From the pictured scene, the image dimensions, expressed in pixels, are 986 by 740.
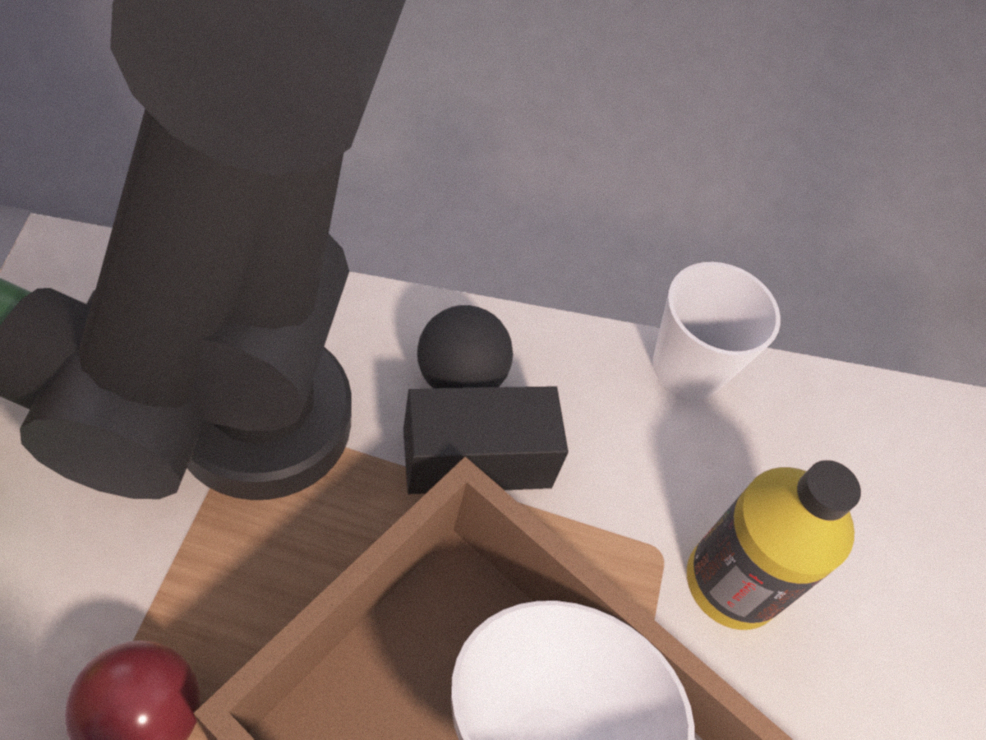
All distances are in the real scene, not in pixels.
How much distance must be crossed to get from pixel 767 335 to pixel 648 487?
134 millimetres

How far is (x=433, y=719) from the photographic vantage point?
537mm

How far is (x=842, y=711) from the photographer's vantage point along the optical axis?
0.578 m

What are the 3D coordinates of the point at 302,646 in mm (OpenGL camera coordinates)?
(-100, -146, -488)

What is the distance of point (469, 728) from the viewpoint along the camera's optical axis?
18.36 inches

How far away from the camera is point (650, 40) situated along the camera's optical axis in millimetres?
2458

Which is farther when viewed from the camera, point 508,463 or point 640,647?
point 508,463

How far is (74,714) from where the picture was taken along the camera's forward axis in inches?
18.23

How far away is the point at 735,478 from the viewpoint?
65.8 centimetres

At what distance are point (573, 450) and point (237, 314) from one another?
0.906 ft

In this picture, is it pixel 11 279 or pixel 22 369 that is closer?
pixel 22 369

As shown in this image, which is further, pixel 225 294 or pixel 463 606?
pixel 463 606

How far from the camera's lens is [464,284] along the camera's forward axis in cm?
192.4

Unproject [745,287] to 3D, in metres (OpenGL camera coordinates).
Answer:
(0.182, 0.059, -0.665)

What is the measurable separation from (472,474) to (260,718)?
0.590ft

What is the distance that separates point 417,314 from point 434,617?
23.2 cm

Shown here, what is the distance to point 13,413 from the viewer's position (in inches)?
23.82

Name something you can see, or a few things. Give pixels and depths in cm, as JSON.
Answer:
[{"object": "ball", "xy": [133, 696], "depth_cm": 46.1}, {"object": "bottle", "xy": [774, 543], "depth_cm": 51.2}]
